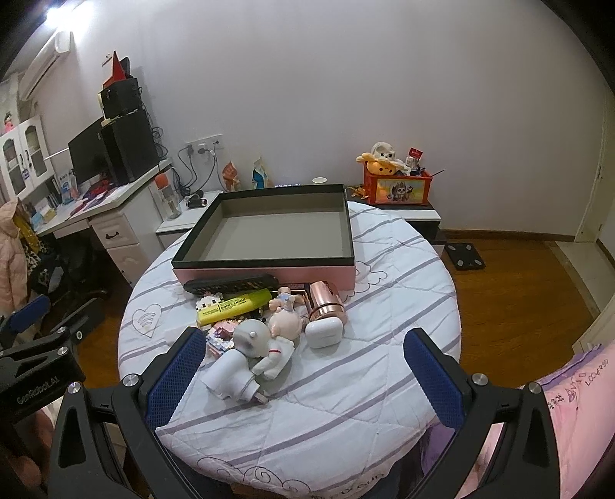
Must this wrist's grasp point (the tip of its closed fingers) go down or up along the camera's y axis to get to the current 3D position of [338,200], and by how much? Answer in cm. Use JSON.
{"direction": "up", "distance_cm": 17.0}

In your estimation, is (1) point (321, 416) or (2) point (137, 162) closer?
(1) point (321, 416)

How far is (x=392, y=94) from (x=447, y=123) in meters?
0.36

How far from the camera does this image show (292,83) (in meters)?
0.94

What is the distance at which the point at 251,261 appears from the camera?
31.8cm

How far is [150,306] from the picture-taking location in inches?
13.38

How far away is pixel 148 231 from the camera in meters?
1.05

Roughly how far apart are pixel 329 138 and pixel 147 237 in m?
1.09

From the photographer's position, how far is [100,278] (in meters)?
1.44

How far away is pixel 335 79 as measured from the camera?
909 millimetres

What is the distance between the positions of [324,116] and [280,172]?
0.41 metres

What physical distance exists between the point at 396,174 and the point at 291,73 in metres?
0.74

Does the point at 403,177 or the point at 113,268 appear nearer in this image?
the point at 403,177

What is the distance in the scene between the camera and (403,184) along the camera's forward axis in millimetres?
1034

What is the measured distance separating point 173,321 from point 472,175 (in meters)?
1.67

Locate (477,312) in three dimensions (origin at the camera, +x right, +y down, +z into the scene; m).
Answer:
(0.957, 0.269, 1.028)

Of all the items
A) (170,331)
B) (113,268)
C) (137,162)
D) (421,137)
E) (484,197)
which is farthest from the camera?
(113,268)

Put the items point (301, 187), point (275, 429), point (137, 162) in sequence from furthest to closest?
point (137, 162) → point (301, 187) → point (275, 429)

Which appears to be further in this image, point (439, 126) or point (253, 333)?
point (439, 126)

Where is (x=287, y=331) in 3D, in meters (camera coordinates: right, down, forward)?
(-0.018, 0.079, 0.264)

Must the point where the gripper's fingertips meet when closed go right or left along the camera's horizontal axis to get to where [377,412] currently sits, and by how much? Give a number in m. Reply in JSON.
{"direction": "right", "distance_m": 0.076}

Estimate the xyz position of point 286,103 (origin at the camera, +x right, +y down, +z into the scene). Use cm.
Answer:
(-8.6, -81.9, 101.4)

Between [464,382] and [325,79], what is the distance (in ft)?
4.21

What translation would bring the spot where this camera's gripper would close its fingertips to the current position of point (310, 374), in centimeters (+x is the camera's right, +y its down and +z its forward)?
(0.7, 8.9, 11.8)

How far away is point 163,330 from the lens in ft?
1.00

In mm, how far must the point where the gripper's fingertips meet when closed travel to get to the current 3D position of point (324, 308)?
147

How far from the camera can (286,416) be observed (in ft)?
0.69
